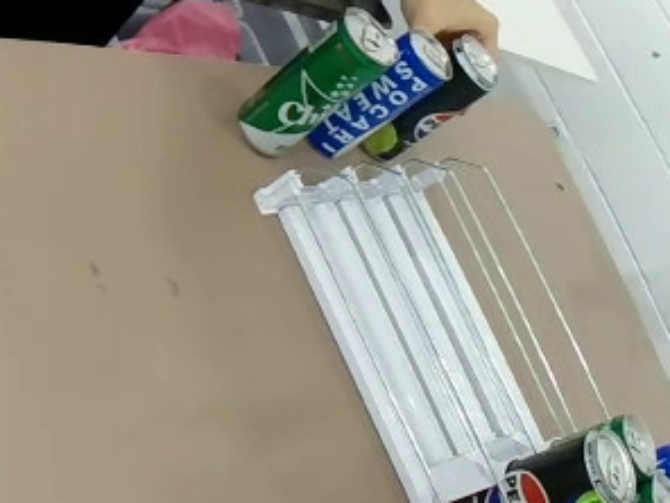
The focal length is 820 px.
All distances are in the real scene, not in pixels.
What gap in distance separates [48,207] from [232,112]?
0.210 meters

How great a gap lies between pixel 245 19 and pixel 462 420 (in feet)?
5.593

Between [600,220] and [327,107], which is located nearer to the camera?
[327,107]

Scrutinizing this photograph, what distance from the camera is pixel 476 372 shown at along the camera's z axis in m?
0.714

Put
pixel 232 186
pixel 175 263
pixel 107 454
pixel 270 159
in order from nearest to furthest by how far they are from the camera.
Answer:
pixel 107 454 → pixel 175 263 → pixel 232 186 → pixel 270 159

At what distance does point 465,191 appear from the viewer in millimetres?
873

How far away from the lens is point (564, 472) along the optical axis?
1.705 ft

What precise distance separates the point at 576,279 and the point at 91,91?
26.42 inches

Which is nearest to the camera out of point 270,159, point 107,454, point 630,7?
point 107,454

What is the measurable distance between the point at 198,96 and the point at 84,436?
296 mm

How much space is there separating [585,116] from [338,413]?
1.644 metres

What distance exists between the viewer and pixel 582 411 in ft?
2.810

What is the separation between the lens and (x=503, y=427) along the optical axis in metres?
0.711

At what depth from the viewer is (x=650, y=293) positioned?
1.966 metres

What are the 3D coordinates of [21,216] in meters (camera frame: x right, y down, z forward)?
(-0.180, -0.021, 0.450)

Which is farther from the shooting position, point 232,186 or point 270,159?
point 270,159

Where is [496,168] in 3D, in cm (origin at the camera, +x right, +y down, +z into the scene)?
(19.2, -9.9, 96.4)

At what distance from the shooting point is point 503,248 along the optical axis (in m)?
0.883

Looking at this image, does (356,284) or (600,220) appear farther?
(600,220)

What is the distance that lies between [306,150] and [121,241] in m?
0.236

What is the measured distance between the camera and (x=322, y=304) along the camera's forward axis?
23.90 inches

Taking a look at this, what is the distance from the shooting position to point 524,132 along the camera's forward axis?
3.598 feet

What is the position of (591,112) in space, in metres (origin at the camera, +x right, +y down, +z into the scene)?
(0.652, -0.358, 2.005)
